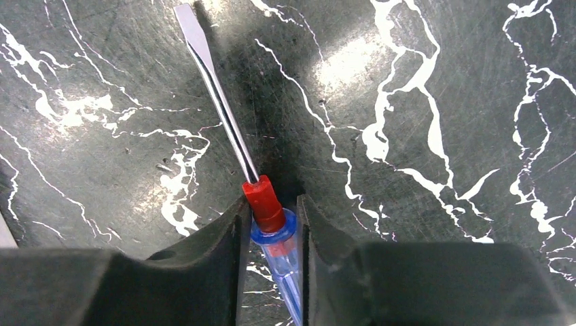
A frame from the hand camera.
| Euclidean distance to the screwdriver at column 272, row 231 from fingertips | 1.6 centimetres |
